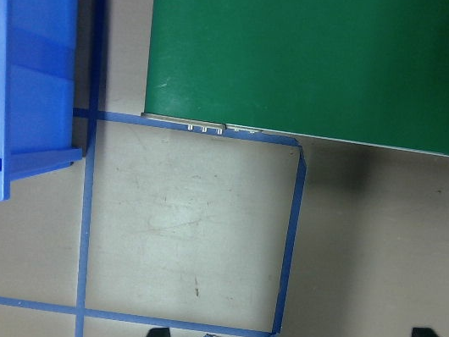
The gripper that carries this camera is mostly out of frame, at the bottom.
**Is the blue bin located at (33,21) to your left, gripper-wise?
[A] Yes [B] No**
[A] Yes

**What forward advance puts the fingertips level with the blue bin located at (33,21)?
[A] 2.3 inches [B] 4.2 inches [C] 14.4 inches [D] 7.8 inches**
[D] 7.8 inches

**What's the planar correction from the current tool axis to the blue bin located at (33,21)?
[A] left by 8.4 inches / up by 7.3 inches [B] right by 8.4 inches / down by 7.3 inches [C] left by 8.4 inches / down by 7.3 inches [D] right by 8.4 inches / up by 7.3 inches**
[A] left by 8.4 inches / up by 7.3 inches

